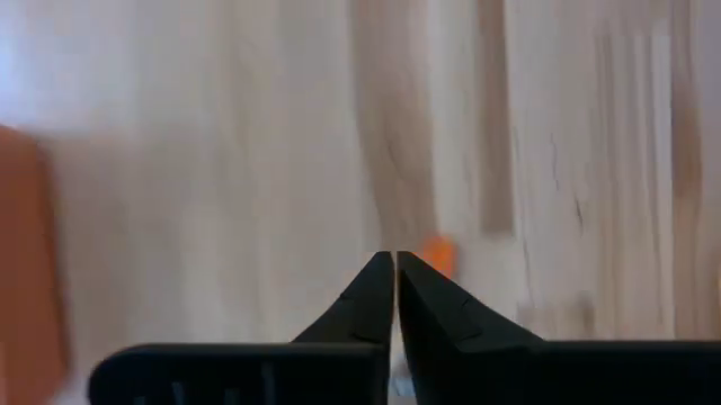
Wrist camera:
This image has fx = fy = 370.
Query: How far back from the lens is point (x=500, y=122) in centimeters?
Result: 20.3 centimetres
Query: Looking at this photo, is point (x=352, y=287) or point (x=322, y=197) farther from where the picture was taken?
Result: Point (x=322, y=197)
Query: Guess how far point (x=601, y=236) is from the lens. [centimeters]
Result: 20.3 centimetres
Query: Give me the range from the camera to point (x=108, y=181). [centimeters]
Result: 21.8 centimetres
Query: distance point (x=451, y=296) and point (x=108, y=181)
[centimeters]
Result: 22.6 centimetres
Query: Work out whether point (x=451, y=296) or point (x=100, y=42) is the more distant one.
Result: Point (x=100, y=42)
Query: What distance is there between point (x=322, y=197) and point (x=500, y=122) in centimeters?
Result: 10.9 centimetres
Query: how far between point (x=352, y=287) and point (x=601, y=236)
[centimeters]
Result: 18.4 centimetres
